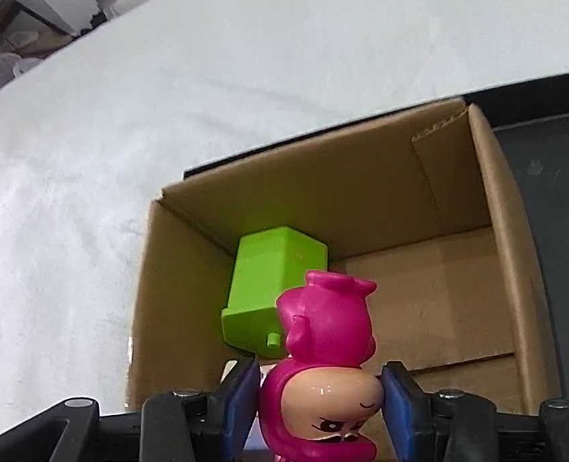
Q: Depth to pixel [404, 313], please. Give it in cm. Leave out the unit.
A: 23.0
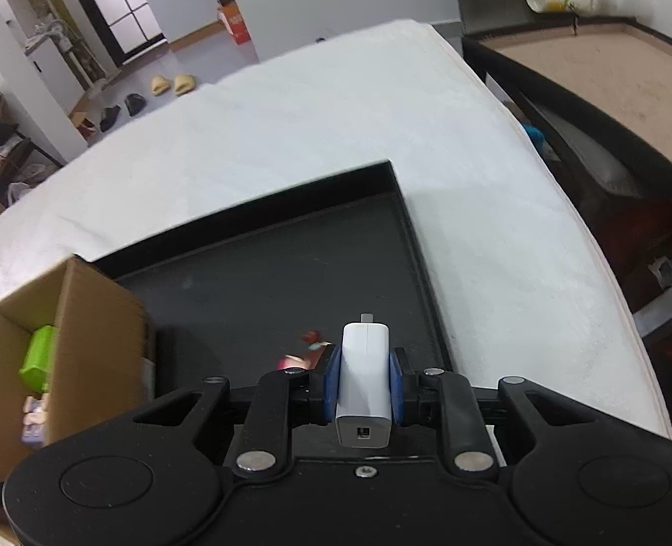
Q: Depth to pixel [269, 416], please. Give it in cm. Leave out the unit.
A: 7.3
